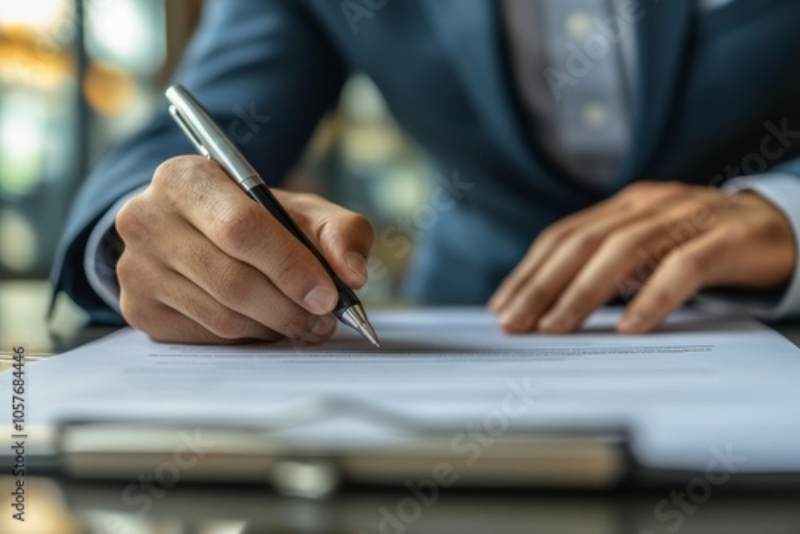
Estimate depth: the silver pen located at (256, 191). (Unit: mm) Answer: 591 millimeters
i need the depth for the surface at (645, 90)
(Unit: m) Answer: 0.833 meters
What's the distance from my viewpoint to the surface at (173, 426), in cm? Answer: 46.1 centimeters
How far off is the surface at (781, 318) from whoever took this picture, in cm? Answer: 70.2 centimeters
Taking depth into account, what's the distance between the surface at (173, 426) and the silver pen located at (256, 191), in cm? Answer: 15.2 centimeters
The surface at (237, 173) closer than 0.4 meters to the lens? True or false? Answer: False
